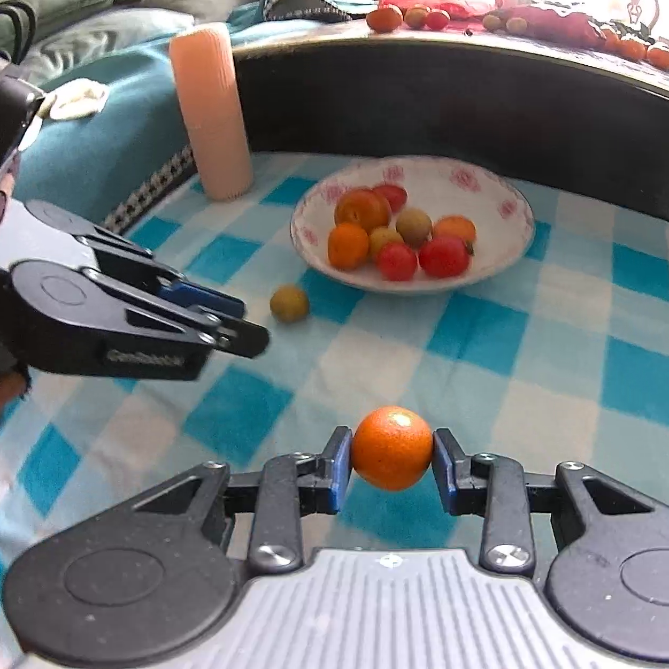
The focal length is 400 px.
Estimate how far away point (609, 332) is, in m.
0.244
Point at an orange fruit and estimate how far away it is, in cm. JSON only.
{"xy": [392, 443], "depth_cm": 12.9}
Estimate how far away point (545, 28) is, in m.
0.357
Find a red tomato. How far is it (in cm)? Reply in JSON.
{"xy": [443, 257], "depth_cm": 25.5}
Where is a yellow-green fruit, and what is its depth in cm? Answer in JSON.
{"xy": [288, 303], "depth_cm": 25.3}
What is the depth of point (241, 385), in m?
0.237
